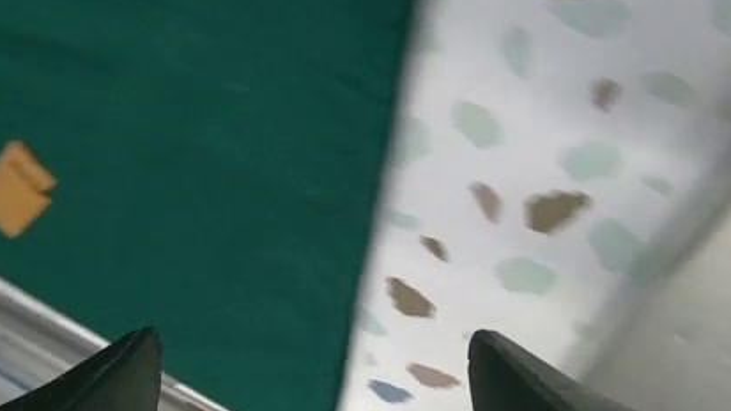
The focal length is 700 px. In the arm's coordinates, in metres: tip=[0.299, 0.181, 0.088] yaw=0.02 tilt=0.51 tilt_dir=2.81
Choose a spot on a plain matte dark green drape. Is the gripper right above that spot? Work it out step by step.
Plain matte dark green drape: at (167, 6)
Spot straight below the gripper: (449, 154)
Offset right in the picture ≈ -0.097 m
Offset up in the picture ≈ 0.028 m
Picture right, in the arm's axes = (cos(yaw), sin(yaw)) = (cos(0.02), sin(0.02)) = (1.000, 0.020)
Picture up, in the arm's axes = (-sin(yaw), cos(yaw)) = (-0.020, 1.000)
Move = offset right * picture right + offset up * picture up = -0.097 * (1.000, 0.020) + 0.028 * (-0.020, 1.000) = (-0.098, 0.026) m
Goal = tip + move = (0.299, 0.181) + (-0.098, 0.026) = (0.201, 0.207) m
Length of the move = sqrt((-0.098)^2 + 0.026^2) = 0.101 m
Lined up (within 0.02 m)? 0.101 >= 0.02, so no
